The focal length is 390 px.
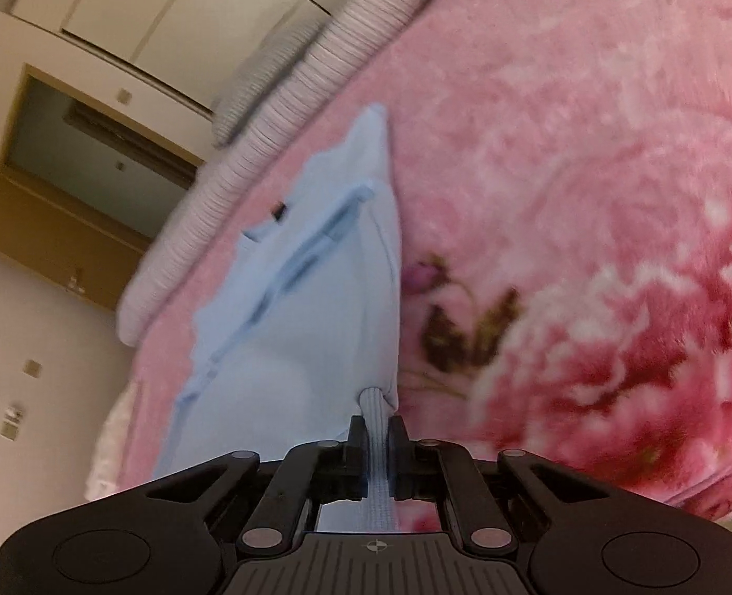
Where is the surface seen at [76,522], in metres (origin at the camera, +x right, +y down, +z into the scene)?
(-0.053, 0.038, 0.047)

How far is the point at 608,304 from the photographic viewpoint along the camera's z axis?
15.6 cm

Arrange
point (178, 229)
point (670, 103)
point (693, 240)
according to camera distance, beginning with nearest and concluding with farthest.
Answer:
point (693, 240) < point (670, 103) < point (178, 229)

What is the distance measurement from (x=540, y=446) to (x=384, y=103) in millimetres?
537

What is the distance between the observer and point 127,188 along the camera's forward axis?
7.827ft

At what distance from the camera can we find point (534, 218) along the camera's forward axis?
0.707ft

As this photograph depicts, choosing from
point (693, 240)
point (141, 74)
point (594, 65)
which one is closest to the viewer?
point (693, 240)

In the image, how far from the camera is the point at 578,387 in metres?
0.151

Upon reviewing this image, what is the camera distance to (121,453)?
2.798 feet

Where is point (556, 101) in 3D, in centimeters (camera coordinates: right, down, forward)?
(14.1, -15.2, 24.6)

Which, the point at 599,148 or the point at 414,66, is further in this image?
the point at 414,66

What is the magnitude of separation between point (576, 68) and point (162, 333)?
3.963ft

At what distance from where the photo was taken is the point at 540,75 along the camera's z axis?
278mm

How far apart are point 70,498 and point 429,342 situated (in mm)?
2055

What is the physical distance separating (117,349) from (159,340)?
3.746 ft

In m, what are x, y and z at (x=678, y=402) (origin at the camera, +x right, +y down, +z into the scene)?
(0.122, 0.038, 0.114)

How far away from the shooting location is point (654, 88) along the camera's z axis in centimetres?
17.6

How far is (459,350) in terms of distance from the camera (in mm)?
213

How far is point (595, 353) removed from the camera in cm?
15.1

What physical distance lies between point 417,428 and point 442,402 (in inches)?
0.81

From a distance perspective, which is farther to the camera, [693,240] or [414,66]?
[414,66]

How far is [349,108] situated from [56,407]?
1.970 m

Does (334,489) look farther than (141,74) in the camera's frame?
No
